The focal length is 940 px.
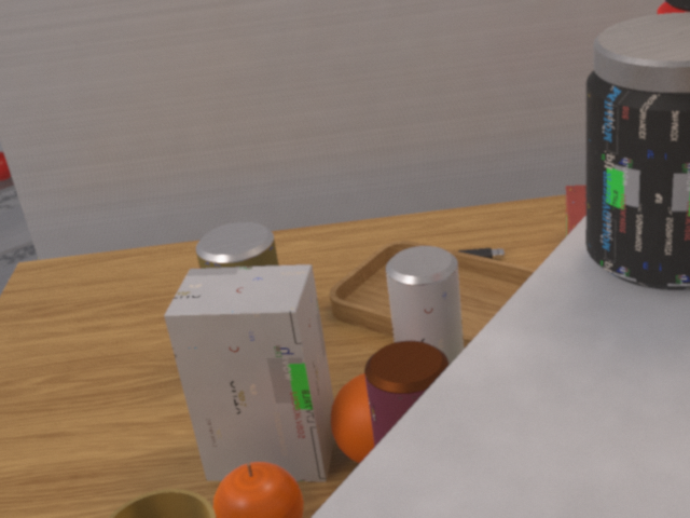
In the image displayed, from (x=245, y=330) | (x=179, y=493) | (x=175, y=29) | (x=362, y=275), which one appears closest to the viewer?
(x=179, y=493)

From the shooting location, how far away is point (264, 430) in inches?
26.58

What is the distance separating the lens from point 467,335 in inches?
31.44

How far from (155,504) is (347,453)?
15.6cm

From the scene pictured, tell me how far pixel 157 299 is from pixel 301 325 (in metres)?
0.362

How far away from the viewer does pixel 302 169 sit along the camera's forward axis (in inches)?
44.06

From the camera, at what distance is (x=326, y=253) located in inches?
39.33

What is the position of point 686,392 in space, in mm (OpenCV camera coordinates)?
(138, 54, 377)

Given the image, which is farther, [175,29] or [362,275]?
[175,29]

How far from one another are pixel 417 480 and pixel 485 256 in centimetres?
60.3

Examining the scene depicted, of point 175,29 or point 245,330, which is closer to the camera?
point 245,330

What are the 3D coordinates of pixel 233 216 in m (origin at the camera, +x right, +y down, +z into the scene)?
(-0.136, -0.052, 1.146)

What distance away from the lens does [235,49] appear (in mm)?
1045

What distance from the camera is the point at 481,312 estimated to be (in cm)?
85.8

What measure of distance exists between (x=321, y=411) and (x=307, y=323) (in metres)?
0.076

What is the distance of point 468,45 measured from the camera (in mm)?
1052

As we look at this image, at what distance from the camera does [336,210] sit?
3.763ft
